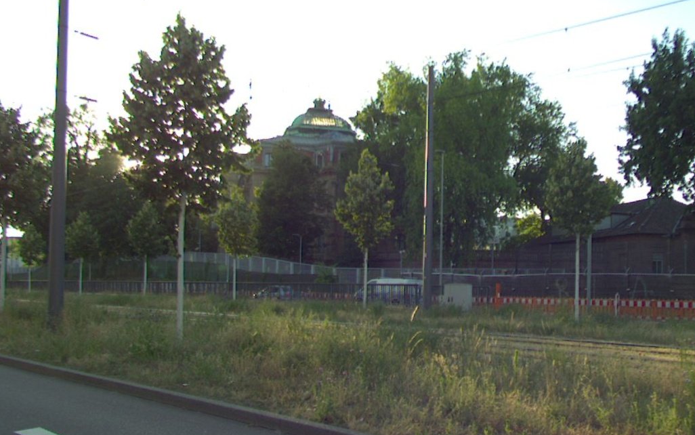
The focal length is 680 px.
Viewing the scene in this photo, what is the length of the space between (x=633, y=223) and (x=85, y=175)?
59250 mm

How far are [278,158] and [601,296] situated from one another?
4511 cm

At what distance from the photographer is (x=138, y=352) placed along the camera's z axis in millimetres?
12077

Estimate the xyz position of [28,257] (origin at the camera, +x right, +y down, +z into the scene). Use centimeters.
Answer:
(-2630, 339, 5853)

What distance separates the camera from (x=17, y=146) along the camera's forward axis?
65.9 ft

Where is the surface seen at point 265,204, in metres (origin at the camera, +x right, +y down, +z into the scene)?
(-8.97, -1.30, 76.38)

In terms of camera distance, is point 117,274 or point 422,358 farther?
point 117,274

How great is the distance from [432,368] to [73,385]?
16.3 ft

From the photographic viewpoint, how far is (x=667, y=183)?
38254 millimetres

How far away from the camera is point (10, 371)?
1126cm

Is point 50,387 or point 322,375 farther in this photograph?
point 50,387

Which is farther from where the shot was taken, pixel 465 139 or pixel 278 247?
pixel 278 247

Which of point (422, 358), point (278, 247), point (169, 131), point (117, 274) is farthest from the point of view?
point (117, 274)

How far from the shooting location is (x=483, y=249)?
191ft

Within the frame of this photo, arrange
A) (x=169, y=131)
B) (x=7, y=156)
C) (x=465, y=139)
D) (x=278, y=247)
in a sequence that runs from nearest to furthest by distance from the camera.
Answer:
(x=169, y=131)
(x=7, y=156)
(x=465, y=139)
(x=278, y=247)

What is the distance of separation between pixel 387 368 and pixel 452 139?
51022 millimetres

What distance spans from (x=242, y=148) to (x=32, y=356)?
17.0 ft

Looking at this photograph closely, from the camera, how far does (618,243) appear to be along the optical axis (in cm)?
6333

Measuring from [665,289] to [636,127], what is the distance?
8.82m

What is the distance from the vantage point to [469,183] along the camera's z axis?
5622cm

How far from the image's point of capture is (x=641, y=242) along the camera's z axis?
59944mm

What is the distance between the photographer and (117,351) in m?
12.4

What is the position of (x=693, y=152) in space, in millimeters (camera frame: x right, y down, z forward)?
(18192, -3338, 34394)
